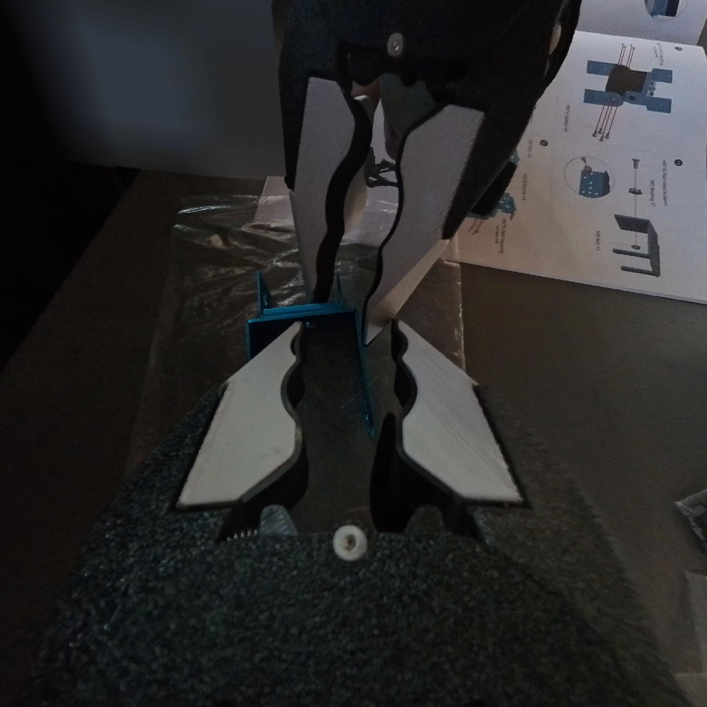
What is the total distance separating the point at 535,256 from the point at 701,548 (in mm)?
171

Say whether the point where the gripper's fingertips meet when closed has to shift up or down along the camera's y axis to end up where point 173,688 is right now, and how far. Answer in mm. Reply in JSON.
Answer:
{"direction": "down", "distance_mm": 57}

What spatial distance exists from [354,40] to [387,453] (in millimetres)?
169

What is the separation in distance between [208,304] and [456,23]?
6.31 inches

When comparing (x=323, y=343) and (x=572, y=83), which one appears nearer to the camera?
(x=323, y=343)

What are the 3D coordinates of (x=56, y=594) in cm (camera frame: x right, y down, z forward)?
(-13.8, 11.2, 13.8)

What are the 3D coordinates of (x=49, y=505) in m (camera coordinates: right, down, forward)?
(-0.150, 0.075, 0.147)

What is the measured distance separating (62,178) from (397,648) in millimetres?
269

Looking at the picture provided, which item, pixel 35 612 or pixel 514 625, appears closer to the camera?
pixel 514 625

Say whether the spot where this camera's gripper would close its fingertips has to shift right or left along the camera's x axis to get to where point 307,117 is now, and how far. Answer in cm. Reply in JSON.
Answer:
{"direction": "left", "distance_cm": 1.8}

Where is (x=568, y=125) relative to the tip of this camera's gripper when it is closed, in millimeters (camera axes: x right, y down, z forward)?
(152, -145, 56)

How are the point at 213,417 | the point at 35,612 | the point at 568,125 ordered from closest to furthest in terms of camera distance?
the point at 213,417 → the point at 35,612 → the point at 568,125

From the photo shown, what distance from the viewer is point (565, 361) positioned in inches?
6.65

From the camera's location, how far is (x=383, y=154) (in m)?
0.201

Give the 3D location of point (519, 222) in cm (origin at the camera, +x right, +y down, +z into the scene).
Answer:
(10.6, -8.4, 19.0)

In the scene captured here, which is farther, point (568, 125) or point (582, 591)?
point (568, 125)

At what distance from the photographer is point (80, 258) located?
0.183 meters

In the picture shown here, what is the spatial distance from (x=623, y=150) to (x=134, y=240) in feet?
1.080

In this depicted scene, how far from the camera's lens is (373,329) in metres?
0.150

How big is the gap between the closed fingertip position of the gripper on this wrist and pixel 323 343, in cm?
2.5

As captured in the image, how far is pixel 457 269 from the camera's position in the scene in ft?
0.597

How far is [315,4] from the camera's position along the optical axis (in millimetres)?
105

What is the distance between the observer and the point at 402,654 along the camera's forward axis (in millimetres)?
40

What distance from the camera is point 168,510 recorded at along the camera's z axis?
60 mm

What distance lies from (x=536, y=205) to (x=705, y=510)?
7.44 inches

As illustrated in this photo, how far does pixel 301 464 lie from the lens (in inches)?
2.85

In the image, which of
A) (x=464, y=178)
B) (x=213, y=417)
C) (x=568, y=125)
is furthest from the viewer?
(x=568, y=125)
